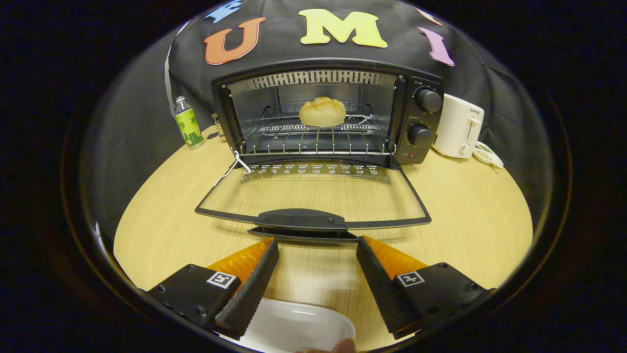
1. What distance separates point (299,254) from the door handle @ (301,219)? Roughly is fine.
Around 0.05 m
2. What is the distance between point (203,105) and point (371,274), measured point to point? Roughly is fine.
Around 0.84 m
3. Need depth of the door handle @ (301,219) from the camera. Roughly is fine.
Around 0.14 m
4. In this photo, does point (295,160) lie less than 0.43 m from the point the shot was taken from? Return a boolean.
True
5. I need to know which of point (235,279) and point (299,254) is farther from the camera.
Point (299,254)
